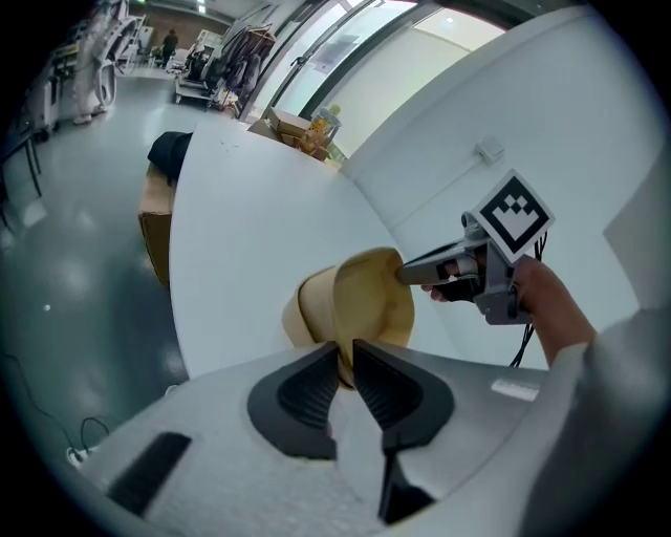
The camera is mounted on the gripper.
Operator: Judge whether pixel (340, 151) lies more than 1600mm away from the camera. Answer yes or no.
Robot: No
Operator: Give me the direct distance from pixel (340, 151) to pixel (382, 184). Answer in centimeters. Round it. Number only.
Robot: 69
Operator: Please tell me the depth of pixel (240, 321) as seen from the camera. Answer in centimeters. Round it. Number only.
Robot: 13
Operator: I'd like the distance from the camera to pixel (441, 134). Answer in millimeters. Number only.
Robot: 425
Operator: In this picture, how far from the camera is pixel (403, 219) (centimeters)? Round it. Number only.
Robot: 58
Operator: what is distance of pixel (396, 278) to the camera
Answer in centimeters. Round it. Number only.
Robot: 21
